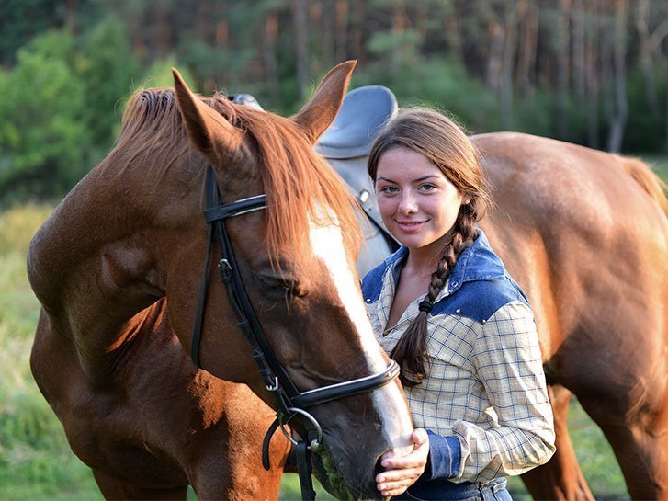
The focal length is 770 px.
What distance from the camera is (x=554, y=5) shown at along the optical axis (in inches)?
1385

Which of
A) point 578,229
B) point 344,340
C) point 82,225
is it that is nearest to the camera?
point 344,340

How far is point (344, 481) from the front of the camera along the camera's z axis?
1745 millimetres

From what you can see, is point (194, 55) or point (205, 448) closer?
point (205, 448)

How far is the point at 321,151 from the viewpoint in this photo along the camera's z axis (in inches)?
136

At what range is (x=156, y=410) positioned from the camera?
2.36m

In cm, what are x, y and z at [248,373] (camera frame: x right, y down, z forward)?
(-21, 30, 187)

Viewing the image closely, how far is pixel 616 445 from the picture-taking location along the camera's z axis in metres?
3.44

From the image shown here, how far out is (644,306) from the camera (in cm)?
336

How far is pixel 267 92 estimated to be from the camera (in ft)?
99.3

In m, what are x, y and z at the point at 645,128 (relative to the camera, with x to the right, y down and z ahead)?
(12.36, -4.85, 30.37)

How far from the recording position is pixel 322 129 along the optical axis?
6.86ft

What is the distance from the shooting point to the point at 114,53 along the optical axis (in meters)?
27.1

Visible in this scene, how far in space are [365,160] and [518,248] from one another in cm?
81

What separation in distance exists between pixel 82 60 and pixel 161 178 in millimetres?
26818

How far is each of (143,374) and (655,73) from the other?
33346mm

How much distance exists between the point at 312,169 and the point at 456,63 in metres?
32.0

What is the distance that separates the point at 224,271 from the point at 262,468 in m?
0.89

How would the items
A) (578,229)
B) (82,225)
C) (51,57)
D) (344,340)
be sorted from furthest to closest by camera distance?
(51,57)
(578,229)
(82,225)
(344,340)

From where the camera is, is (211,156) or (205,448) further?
(205,448)

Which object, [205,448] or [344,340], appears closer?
[344,340]

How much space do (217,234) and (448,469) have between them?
769 mm

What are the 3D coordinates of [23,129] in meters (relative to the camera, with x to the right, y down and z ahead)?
(-10.03, -3.92, 24.92)
